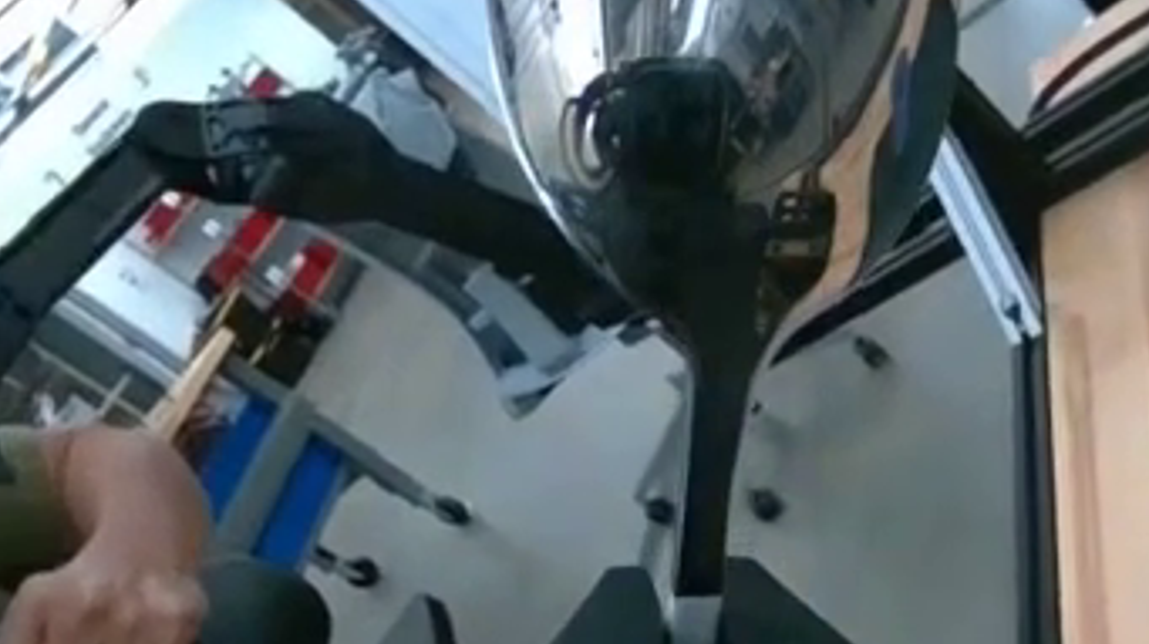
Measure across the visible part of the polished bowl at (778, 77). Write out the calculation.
Actual size ≈ 4.1 cm
Endpoints: (497, 77), (955, 77)
Size in pixels = 955 - 497 = 458 px
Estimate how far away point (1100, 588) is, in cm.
52.5
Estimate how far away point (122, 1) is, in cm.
494.4
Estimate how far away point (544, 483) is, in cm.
365.7
